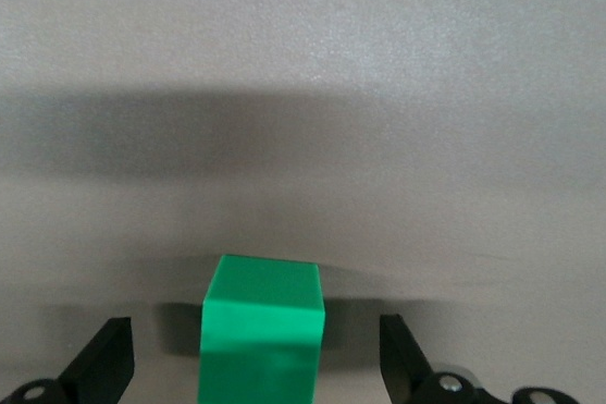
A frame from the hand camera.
How far sideways must you move the gripper to be aligned with the green cube at (263,313)? Report lengths in centimetres.
Right: 0.4 cm

Please tell me if, in the camera image, the end effector must shift up or down to be aimed at the green cube at (263,313).
Up

depth from camera for the green cube at (263,313)
Report lengths in centimetres.
12.1 cm

